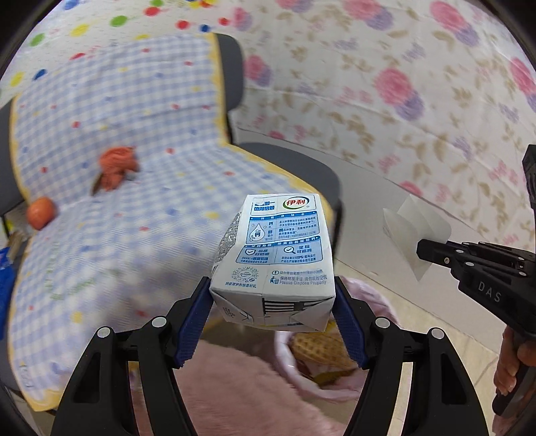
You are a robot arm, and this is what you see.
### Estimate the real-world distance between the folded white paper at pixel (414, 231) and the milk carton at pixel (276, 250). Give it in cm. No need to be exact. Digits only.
13

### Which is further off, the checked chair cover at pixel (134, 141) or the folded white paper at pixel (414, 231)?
checked chair cover

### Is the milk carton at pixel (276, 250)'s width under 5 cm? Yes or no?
No.

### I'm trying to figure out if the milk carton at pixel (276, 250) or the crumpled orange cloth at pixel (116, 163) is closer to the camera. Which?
milk carton

